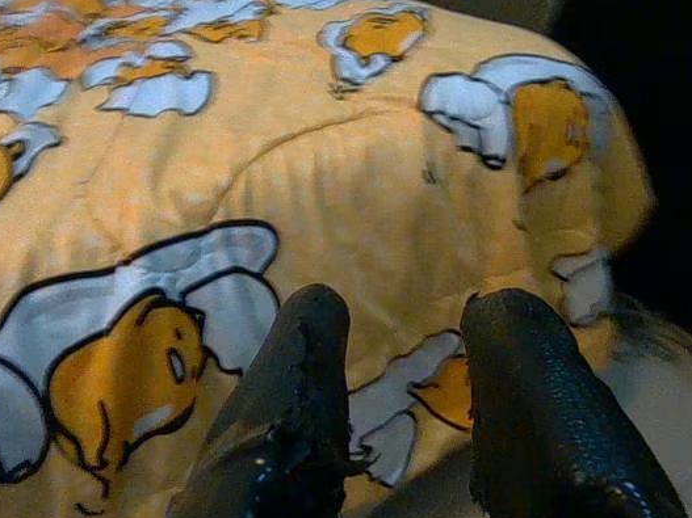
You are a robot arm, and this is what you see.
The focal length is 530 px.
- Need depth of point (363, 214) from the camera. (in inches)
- ~19.5 inches.
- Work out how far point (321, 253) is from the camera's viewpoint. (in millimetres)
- ~483 millimetres.
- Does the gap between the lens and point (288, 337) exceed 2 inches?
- Yep.
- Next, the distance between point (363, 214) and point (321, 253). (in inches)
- ~2.2 inches.
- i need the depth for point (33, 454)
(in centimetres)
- ~39.7 centimetres.
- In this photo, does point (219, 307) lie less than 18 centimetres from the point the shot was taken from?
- Nope.
